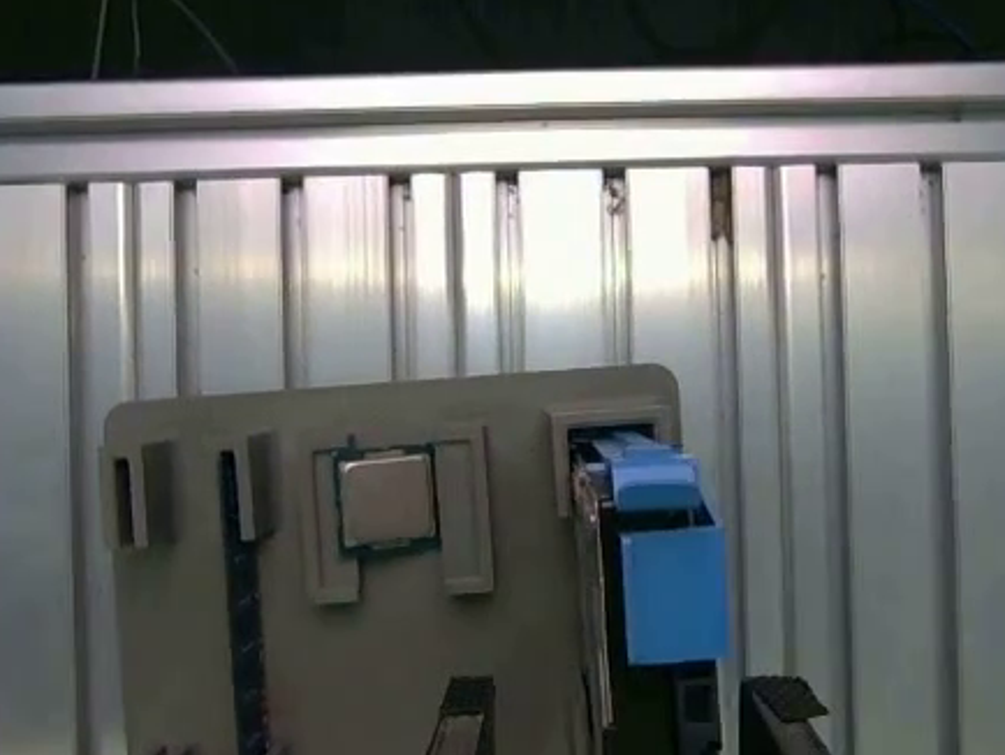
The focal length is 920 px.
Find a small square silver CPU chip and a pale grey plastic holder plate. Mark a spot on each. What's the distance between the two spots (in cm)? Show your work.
Small square silver CPU chip: pixel (383, 501), depth ≈ 32.0 cm
Pale grey plastic holder plate: pixel (406, 656), depth ≈ 32.8 cm
Gap across the image ≈ 5.7 cm
Depth gap = 32.8 − 32.0 = 0.8 cm
Distance = √(gap across the image² + depth gap²) = √(5.7² + 0.8²) = 5.8 cm
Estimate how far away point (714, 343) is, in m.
0.345
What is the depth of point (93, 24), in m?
1.180
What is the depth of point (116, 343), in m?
0.339
